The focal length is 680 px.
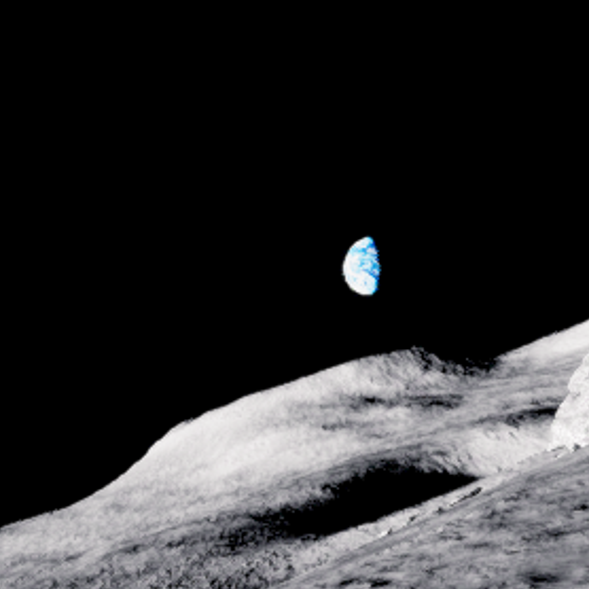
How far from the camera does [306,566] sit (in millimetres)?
69421

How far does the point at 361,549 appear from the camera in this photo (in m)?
26.9

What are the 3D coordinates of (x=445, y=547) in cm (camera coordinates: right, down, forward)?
(298, 506, 1254)

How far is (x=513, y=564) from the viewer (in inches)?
351

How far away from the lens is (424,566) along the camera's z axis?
11.4m

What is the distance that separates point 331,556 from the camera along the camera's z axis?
69.8m

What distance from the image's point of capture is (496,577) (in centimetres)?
855

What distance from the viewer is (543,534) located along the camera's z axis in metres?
10.1

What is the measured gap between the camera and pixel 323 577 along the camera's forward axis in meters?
17.4

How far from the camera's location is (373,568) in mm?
14040
